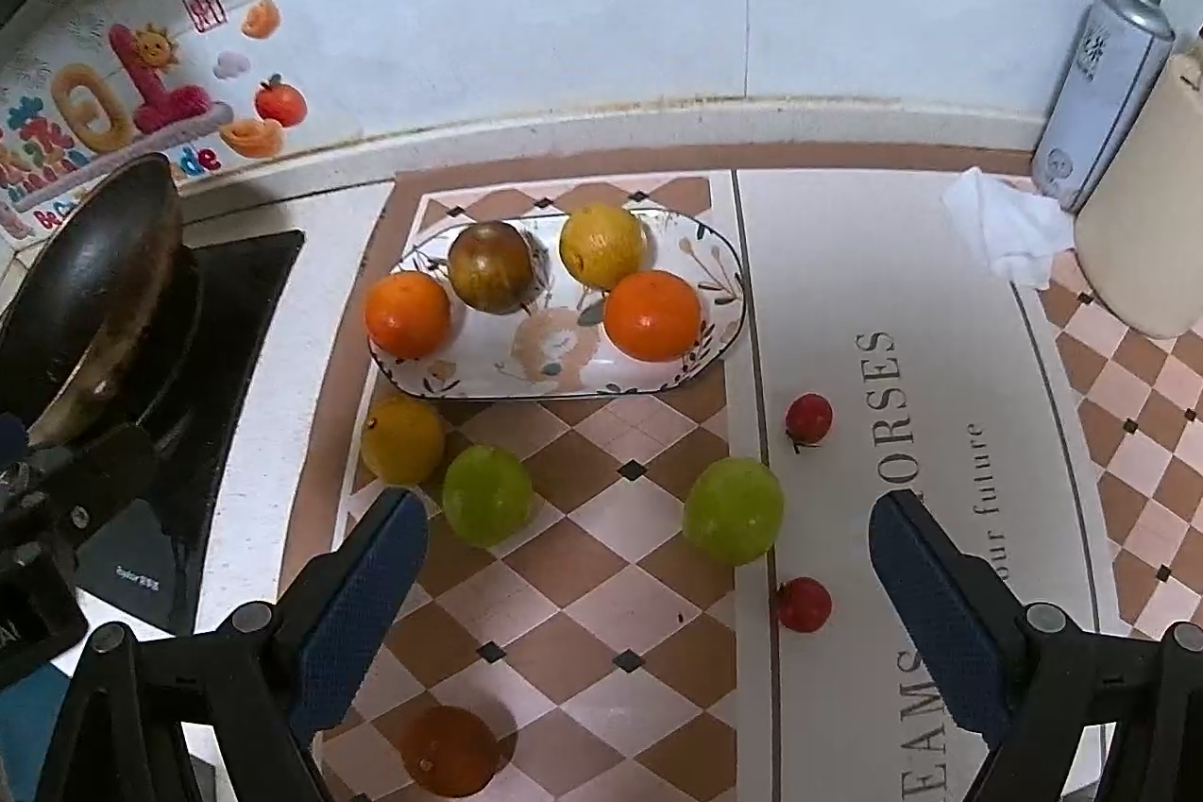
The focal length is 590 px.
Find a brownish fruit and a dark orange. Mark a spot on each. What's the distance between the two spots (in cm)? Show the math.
Brownish fruit: at (489, 260), depth ~ 38.4 cm
Dark orange: at (652, 315), depth ~ 35.8 cm
Offset in the image plane ~ 11.5 cm
Depth offset = 38.4 - 35.8 = 2.6 cm
Straight-line distance = sqrt(offset in the image plane**2 + depth offset**2) = sqrt(11.5**2 + 2.6**2) = 11.8 cm
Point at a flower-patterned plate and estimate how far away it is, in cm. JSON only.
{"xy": [547, 349], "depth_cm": 40.4}
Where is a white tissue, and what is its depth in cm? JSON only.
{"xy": [1014, 230], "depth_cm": 42.0}
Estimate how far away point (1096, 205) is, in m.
0.384
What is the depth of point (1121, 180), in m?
0.343
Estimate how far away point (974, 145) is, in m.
0.492
